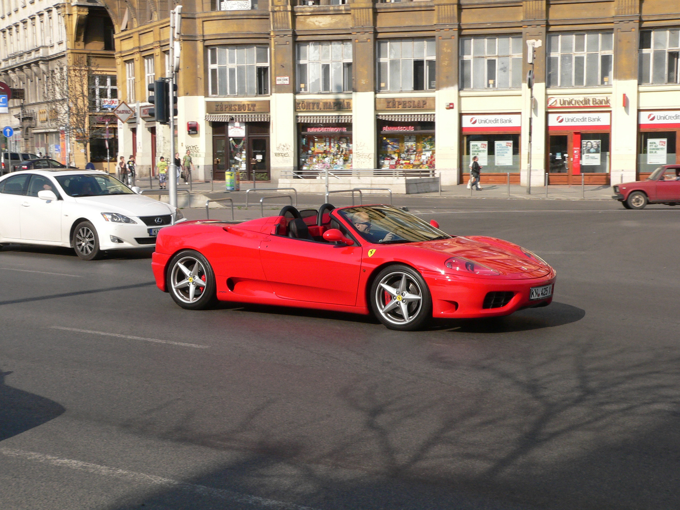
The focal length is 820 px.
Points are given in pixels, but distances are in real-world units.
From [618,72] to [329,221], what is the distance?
118 ft

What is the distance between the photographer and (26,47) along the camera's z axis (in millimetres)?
73125

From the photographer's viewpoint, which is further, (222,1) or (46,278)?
(222,1)

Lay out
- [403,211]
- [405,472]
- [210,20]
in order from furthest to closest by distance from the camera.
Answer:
[210,20] → [403,211] → [405,472]

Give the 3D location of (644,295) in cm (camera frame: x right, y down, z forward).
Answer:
(380, 50, 1024)

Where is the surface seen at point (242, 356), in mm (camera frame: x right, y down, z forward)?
(-844, 877, 7062)

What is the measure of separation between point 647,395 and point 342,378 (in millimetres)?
2194

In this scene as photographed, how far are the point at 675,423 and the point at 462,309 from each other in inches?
111

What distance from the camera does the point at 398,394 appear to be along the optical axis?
582cm

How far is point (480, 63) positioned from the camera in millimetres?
43188

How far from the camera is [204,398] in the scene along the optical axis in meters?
5.79

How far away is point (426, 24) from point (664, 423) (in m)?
40.8

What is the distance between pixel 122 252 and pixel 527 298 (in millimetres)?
9572

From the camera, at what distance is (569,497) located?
3.95 meters

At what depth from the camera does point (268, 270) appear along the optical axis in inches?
343

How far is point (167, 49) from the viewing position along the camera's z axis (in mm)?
50000

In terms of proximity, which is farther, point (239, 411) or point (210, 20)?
point (210, 20)

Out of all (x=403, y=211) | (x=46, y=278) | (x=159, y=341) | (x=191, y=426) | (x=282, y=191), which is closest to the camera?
(x=191, y=426)

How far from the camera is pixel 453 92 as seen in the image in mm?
43250

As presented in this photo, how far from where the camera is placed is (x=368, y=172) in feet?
145

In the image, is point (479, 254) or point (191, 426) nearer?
point (191, 426)

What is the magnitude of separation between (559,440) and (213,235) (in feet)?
17.3

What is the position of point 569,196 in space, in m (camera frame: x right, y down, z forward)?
(9.90, -2.51, 35.41)
